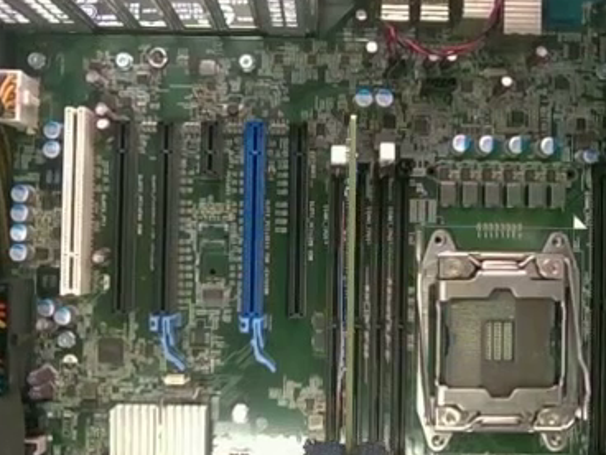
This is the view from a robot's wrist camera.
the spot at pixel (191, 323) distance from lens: 30.7 centimeters.
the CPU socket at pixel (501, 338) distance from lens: 30.3 centimeters.
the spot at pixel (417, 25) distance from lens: 30.1 centimeters.
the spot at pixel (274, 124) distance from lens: 30.8 centimeters.
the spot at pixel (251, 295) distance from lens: 30.0 centimeters.
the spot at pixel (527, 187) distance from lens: 30.2 centimeters.
